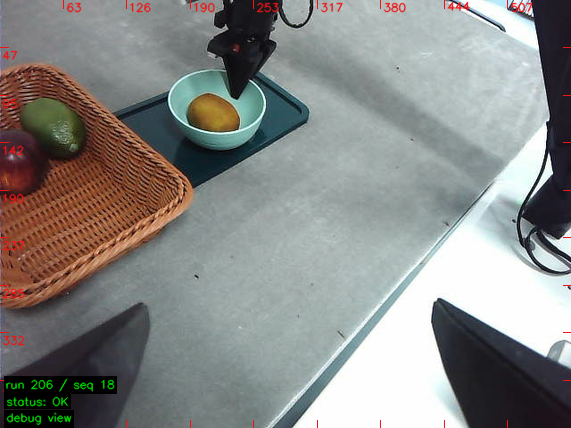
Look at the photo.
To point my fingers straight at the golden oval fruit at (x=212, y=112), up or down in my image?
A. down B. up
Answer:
B. up
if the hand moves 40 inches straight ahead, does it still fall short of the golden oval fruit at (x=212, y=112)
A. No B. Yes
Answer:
A. No
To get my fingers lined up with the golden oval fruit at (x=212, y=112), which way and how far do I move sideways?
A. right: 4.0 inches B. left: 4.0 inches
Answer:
B. left: 4.0 inches
